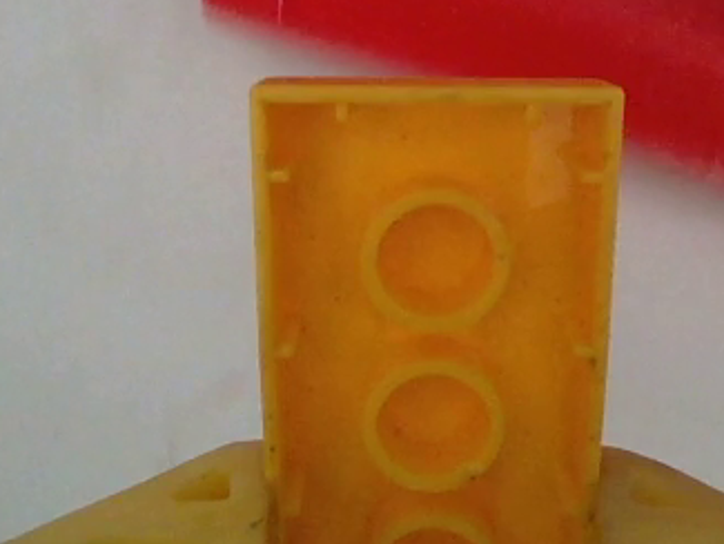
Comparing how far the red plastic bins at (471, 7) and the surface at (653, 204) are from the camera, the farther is the surface at (653, 204).
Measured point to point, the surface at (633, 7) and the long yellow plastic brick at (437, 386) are 0.084 meters apart.
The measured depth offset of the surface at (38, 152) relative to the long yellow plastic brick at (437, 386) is 0.108 meters.
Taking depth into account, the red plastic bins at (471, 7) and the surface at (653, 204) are 0.067 meters apart.
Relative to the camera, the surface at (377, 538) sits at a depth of 0.087 meters.
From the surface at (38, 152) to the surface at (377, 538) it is 0.136 meters.
